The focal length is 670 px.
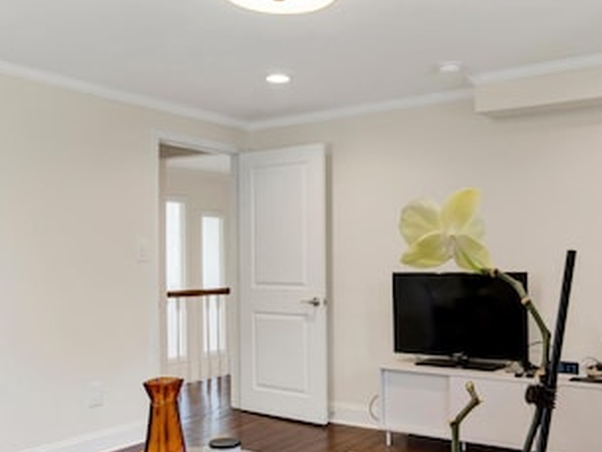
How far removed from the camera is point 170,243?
8074 mm

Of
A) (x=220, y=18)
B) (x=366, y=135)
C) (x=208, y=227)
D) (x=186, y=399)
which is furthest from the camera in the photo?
(x=208, y=227)

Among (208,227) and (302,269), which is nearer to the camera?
(302,269)

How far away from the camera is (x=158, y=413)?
2.13m

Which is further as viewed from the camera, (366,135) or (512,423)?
(366,135)

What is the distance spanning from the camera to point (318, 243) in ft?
16.1

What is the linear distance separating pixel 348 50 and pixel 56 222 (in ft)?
6.58

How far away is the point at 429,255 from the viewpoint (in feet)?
2.62

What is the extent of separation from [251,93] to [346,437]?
2.42 m

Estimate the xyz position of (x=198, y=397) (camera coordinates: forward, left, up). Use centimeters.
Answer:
(591, 89, -151)

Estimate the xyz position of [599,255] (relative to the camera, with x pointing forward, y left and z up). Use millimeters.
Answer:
(3853, -1782, -176)

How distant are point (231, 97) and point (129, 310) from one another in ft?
5.22

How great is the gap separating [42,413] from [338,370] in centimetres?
203

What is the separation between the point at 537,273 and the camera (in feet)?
13.4

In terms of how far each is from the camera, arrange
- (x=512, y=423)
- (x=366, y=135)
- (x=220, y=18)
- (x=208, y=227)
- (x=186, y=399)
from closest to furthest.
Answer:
(x=220, y=18)
(x=512, y=423)
(x=366, y=135)
(x=186, y=399)
(x=208, y=227)

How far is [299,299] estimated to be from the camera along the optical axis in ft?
16.5

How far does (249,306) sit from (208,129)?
4.63 feet

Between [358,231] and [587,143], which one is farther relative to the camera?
[358,231]

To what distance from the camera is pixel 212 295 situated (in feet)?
22.1

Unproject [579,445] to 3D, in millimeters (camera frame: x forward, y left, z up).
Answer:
(3567, -1558, -1226)

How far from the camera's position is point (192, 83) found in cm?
433

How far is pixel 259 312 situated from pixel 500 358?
2.03 meters

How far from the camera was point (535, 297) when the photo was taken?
4.04 m
